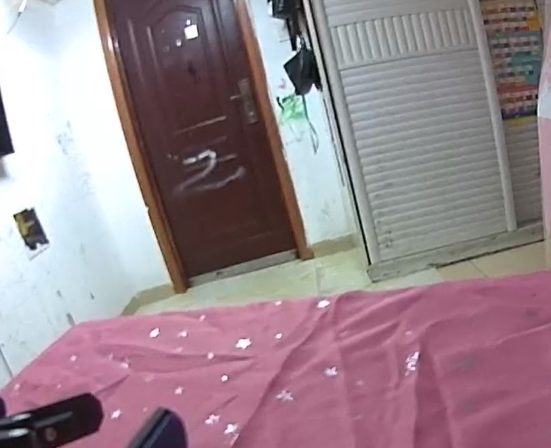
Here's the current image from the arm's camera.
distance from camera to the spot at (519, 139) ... 2066 mm
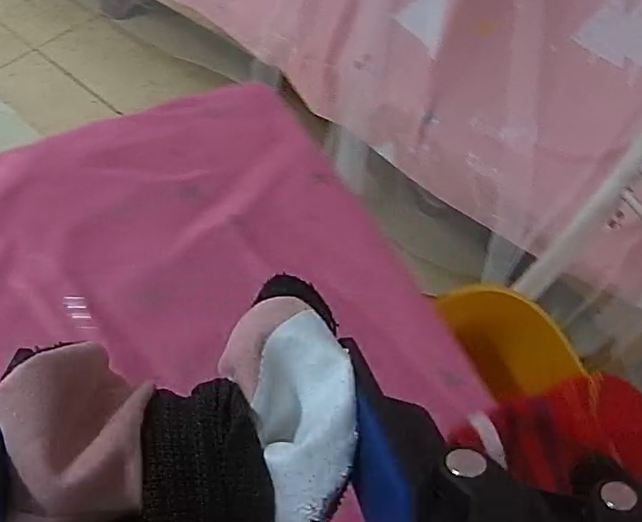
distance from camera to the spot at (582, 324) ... 1121 mm
